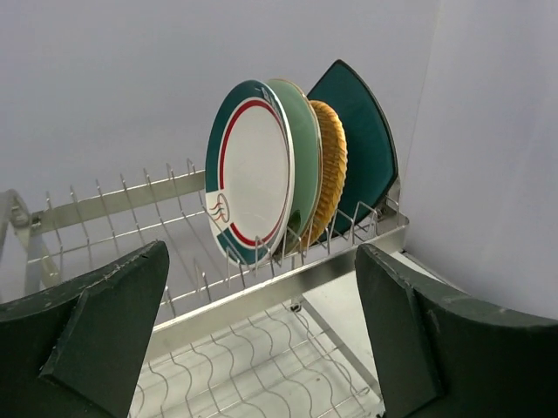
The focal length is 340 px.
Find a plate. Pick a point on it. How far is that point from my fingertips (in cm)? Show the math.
Where the fingertips would meet: at (260, 250), depth ≈ 14.9 cm
Plate: at (250, 169), depth ≈ 38.0 cm
Forward = object depth - fingertip depth = 38.0 - 14.9 = 23.1 cm
Right of the fingertips ≈ -1.9 cm
Down from the fingertips ≈ -6.4 cm
Straight-line distance = √(forward² + right² + down²) = √(23.1² + (-1.9)² + (-6.4)²) = 24.0 cm
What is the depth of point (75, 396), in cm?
8.4
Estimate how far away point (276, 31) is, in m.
0.54
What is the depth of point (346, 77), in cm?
38.7
